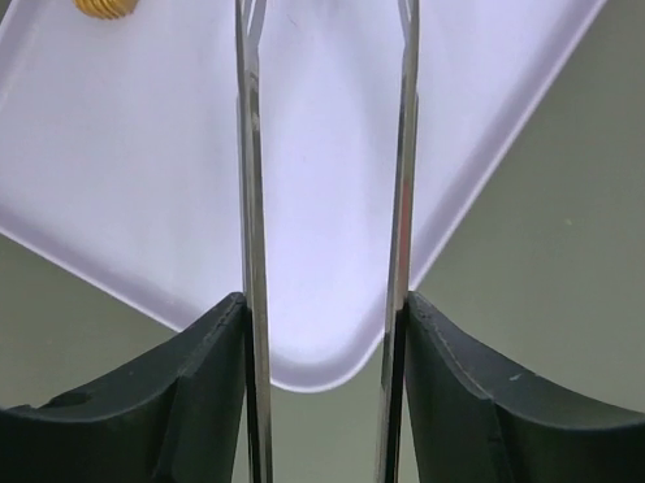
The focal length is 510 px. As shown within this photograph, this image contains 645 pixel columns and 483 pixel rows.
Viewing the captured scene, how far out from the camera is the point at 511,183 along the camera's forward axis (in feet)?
0.81

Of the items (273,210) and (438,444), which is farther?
(273,210)

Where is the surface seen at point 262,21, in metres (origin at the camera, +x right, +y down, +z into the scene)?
(-0.028, -0.100, 0.230)

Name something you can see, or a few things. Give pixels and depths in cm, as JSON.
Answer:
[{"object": "tray", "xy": [131, 212], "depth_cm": 24.5}]

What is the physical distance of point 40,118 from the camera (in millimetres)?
236

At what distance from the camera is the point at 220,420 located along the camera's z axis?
0.10 metres

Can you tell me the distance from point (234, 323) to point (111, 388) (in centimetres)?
4.2

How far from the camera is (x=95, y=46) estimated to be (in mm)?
231

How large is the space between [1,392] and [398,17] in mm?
275

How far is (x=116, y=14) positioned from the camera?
225mm

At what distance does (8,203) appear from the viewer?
242 millimetres

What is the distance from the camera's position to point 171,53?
232mm

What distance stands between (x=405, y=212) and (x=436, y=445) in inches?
6.35

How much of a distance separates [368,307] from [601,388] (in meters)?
0.14

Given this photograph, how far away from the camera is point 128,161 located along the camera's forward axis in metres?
0.24

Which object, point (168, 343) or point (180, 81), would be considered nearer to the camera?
point (168, 343)

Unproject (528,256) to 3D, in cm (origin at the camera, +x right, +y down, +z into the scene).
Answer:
(10.4, 0.8, 25.5)

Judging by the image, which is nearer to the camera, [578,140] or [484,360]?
[484,360]
